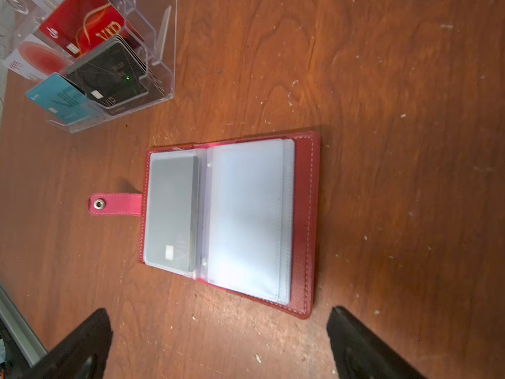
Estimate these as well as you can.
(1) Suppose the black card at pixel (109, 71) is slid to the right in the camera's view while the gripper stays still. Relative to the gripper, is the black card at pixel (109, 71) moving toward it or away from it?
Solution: Toward it.
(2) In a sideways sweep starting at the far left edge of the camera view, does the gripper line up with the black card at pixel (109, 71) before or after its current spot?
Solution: Before.
